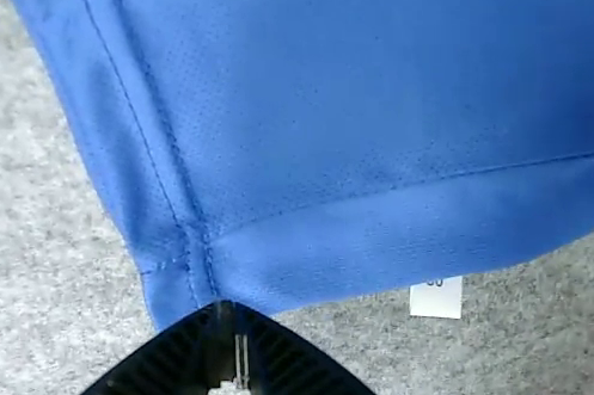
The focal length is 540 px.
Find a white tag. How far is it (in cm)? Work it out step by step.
Location: (436, 296)
Edges: (409, 297), (461, 297)
Size in pixels = 461 − 409 = 52 px
Real size ≈ 1.6 cm
Distance from the camera = focal length × real size / size in pixels = 540 × 1.6 / 52 = 16.6 cm
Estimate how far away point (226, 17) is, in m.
0.121
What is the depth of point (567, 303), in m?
0.163
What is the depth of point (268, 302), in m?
0.145
